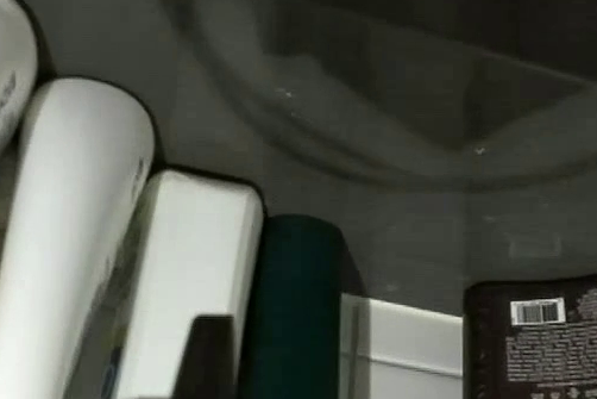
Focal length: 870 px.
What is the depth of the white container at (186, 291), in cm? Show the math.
Actual size ≈ 4.5 cm
Edge pixels: (132, 285), (246, 305)
Apparent size = √((246 − 132)² + (305 − 285)²) = 116 px
Distance = focal length × actual size / apparent size = 870 × 4.5 / 116 = 33.8 cm
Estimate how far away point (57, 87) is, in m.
0.311
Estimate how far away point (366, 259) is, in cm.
41.9
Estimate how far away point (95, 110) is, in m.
0.311
